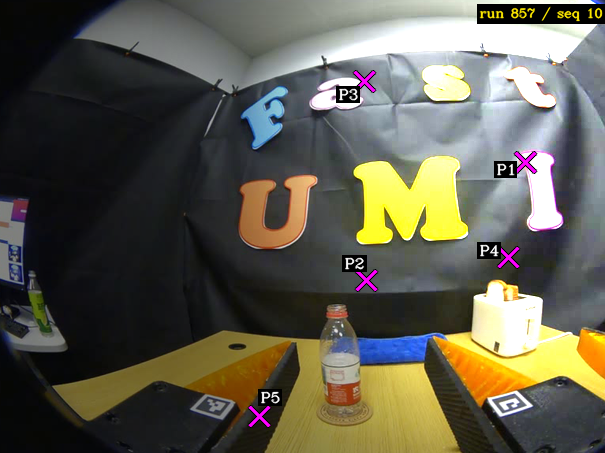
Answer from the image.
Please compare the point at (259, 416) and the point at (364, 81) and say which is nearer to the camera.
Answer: point at (259, 416)
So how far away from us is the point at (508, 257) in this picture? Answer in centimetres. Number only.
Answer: 55.1
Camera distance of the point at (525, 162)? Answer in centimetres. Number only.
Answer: 56.0
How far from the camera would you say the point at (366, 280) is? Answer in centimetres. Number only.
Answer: 65.9
